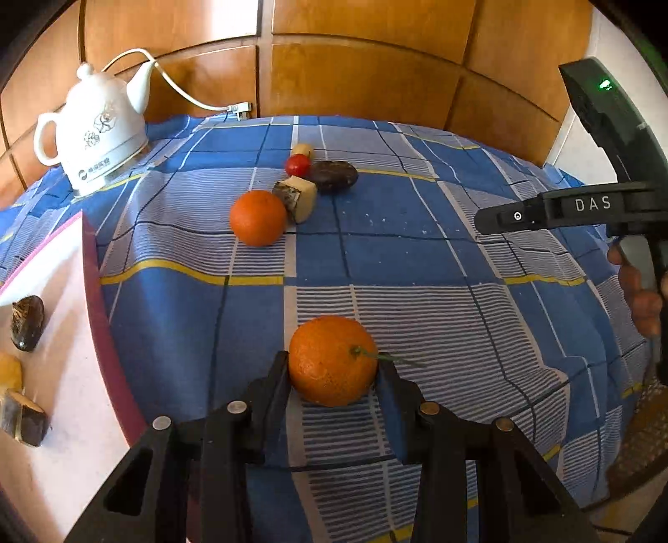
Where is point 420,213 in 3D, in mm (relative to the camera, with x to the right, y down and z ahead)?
(82, -73, 222)

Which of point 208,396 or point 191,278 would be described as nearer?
point 208,396

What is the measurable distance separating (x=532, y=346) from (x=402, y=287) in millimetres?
112

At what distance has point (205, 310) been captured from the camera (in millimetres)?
130

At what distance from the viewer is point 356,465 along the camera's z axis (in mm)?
95

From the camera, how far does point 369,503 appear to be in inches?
3.28

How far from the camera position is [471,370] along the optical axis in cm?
13.1

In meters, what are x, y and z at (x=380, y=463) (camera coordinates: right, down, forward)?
(0.022, 0.078, 0.096)

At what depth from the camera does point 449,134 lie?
394mm

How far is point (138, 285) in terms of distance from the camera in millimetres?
126

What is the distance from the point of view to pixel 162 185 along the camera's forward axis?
20.1 centimetres

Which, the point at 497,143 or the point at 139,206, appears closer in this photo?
the point at 139,206

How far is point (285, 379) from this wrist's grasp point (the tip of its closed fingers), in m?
0.038

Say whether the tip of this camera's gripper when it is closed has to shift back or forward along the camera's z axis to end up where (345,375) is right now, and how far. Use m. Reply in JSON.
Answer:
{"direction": "back", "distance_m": 0.037}

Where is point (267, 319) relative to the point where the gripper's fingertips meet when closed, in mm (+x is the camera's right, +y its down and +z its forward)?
(-35, -19, 7)

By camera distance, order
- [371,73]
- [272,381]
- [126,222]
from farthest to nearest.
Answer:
[371,73]
[126,222]
[272,381]

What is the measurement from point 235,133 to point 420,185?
26.2cm

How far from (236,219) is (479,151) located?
0.438 metres

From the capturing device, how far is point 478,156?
352mm

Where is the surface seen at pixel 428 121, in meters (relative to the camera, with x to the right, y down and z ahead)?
(0.197, -0.347, 0.413)

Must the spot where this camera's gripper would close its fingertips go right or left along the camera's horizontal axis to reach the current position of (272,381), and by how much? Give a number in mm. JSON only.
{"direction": "left", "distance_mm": 21}

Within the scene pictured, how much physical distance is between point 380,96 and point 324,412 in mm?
500

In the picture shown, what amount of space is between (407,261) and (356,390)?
11.3 centimetres

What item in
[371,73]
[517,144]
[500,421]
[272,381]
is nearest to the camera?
[500,421]

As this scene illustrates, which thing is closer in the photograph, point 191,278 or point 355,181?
point 191,278

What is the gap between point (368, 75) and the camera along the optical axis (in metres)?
0.332
